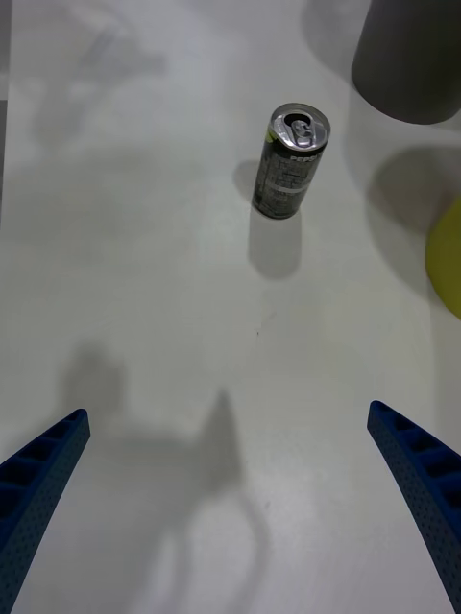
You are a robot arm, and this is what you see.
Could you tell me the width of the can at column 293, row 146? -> roughly 5.0 centimeters
